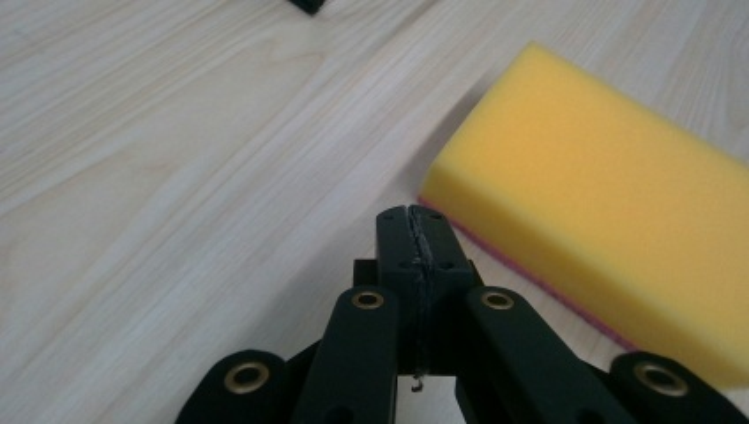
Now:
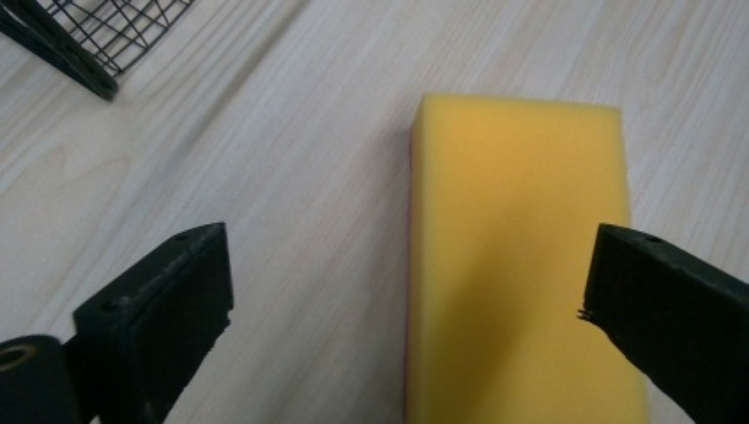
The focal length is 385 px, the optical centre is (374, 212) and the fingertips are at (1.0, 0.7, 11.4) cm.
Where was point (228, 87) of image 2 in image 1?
[405, 20]
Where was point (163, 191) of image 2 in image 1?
[350, 79]
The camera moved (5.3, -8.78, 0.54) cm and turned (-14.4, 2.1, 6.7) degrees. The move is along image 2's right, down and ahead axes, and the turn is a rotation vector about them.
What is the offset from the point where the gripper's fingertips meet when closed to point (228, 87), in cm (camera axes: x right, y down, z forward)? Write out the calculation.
In image 1: (405, 20)
Lens distortion: small
Without the rotation = (405, 20) rotated by (14.4, -2.1, -6.7) degrees = (362, -123)
Parallax in y = -123 - 87 = -210 px
Pixels from centre = -123 - 212 = -335 px
Depth = (focal length * move down - pixels from centre * move ahead) / parallax = (385 * (-8.78) - (-335) * 0.54) / (-210) = (-3380.3 - (-180.9)) / (-210) = -3199.4 / (-210) = 15.2 cm
Right of the camera = (x - centre x) * depth / focal length = (228 - 374) * 15.2 / 385 = -5.8 cm
Down from the camera = (y - centre y) * depth / focal length = (87 - 212) * 15.2 / 385 = -4.9 cm
From the fingertips = (right, down, depth) - fingertips = (-5.8, -4.9, 15.2) - (1.0, 0.7, 11.4) = (-6.8, -5.6, 3.8) cm
Would the fingertips close on that exact spot? no
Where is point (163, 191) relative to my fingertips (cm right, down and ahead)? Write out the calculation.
In image 1: (350, 79)
Lens distortion: small
Without the rotation = (350, 79) rotated by (14.4, -2.1, -6.7) degrees = (308, -38)
Parallax in y = -38 - 191 = -229 px
Pixels from centre = -38 - 212 = -250 px
Depth = (focal length * move down - pixels from centre * move ahead) / parallax = (385 * (-8.78) - (-250) * 0.54) / (-229) = (-3380.3 - (-135)) / (-229) = -3245.3 / (-229) = 14.2 cm
Right of the camera = (x - centre x) * depth / focal length = (163 - 374) * 14.2 / 385 = -7.8 cm
Down from the camera = (y - centre y) * depth / focal length = (191 - 212) * 14.2 / 385 = -0.8 cm
From the fingertips = (right, down, depth) - fingertips = (-7.8, -0.8, 14.2) - (1.0, 0.7, 11.4) = (-8.8, -1.5, 2.8) cm
Would the fingertips close on that exact spot? no
